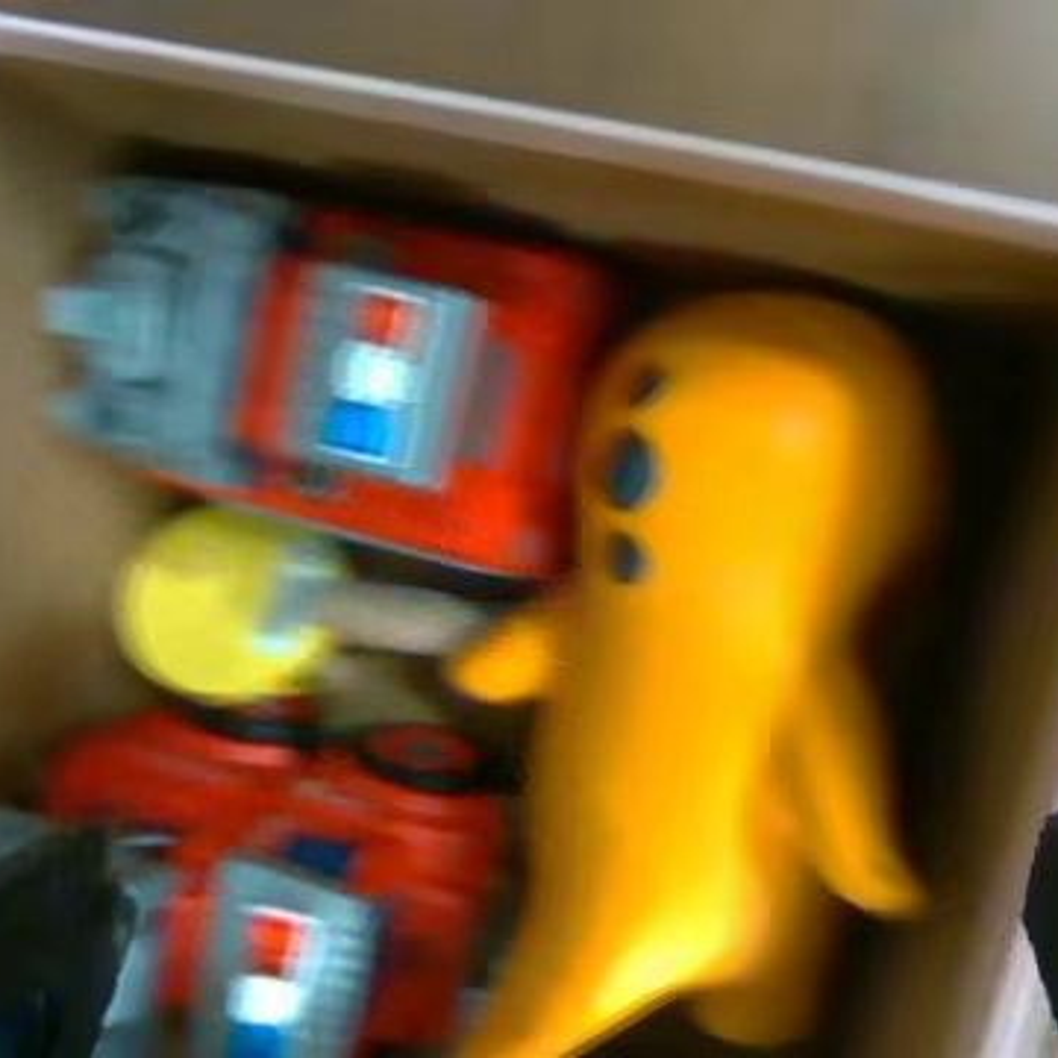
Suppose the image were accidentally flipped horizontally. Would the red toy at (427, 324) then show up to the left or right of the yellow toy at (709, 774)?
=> Right
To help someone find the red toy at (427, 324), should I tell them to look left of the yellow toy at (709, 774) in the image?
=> Yes
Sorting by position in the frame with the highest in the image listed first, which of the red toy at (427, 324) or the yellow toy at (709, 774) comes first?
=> The red toy
